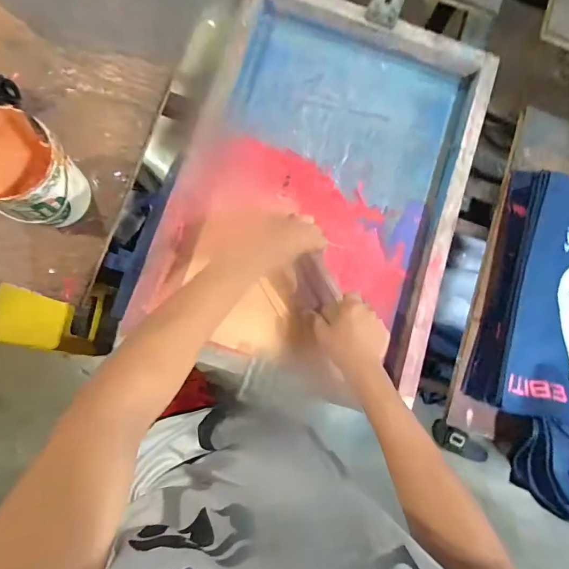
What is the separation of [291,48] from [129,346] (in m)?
0.620

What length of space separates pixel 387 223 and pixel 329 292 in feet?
0.663

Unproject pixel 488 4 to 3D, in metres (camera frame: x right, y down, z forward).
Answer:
(0.398, -0.543, 0.733)

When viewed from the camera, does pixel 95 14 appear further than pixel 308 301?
Yes

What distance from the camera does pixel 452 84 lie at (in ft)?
2.268

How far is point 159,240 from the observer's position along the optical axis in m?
0.562

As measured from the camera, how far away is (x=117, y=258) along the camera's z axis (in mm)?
594

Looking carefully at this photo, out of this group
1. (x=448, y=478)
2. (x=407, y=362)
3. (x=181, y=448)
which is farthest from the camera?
(x=407, y=362)

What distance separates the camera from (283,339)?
567 mm

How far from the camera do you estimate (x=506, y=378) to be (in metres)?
0.542

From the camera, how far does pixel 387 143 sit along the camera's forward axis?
65.7cm

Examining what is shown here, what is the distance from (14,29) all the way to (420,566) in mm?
967

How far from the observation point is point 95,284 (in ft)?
1.894

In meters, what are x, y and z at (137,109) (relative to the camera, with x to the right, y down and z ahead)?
(-0.247, -0.292, 0.618)

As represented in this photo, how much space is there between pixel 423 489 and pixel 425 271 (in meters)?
0.337

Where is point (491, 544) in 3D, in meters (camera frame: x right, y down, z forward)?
(0.200, 0.251, 0.323)

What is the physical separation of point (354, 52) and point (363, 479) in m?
0.744

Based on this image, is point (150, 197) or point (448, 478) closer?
point (448, 478)

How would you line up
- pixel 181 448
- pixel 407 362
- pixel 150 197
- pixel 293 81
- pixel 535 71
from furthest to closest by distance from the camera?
pixel 535 71 → pixel 293 81 → pixel 150 197 → pixel 407 362 → pixel 181 448

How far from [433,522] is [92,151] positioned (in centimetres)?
71.2

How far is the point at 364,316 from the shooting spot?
46.8cm

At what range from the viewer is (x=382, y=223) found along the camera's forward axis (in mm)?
621

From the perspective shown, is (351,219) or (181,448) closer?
(181,448)
